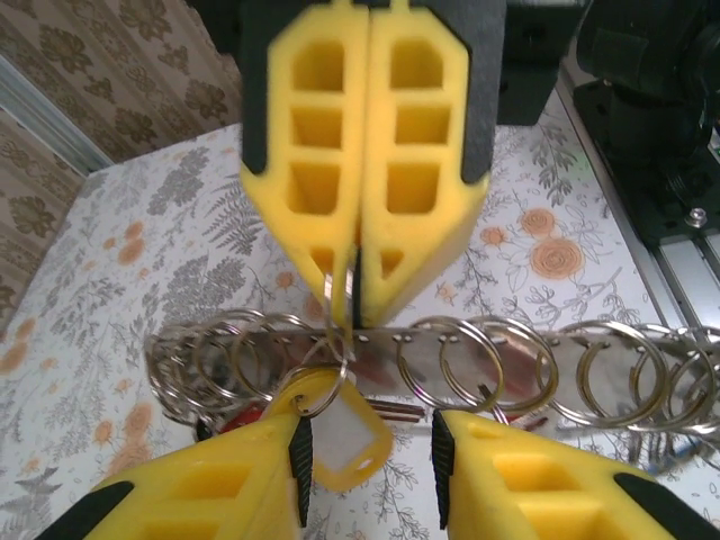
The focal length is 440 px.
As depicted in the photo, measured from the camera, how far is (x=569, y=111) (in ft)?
1.408

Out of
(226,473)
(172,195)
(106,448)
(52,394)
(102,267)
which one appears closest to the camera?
(226,473)

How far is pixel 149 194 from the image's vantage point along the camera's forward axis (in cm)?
62.4

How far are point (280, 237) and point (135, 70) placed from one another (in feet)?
2.319

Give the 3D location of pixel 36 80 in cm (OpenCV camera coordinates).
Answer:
(-49.8, -29.0, 66.0)

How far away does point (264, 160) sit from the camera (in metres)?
0.087

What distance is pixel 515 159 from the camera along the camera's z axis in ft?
1.384

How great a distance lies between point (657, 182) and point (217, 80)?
1.952ft

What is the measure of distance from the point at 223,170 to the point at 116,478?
1.880ft

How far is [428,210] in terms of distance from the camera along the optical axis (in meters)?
0.097

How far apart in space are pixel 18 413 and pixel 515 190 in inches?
22.00

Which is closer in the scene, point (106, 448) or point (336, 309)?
point (336, 309)

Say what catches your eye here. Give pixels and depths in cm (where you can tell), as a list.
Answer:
- keyring [330,298]
- bar [381,351]: 10.1 cm

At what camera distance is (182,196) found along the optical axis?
58.9cm

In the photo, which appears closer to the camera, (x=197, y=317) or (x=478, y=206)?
(x=478, y=206)

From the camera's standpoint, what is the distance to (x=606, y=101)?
0.411 meters

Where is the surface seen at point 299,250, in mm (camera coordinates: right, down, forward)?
(-13, -4, 88)

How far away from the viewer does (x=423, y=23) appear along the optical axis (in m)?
0.084
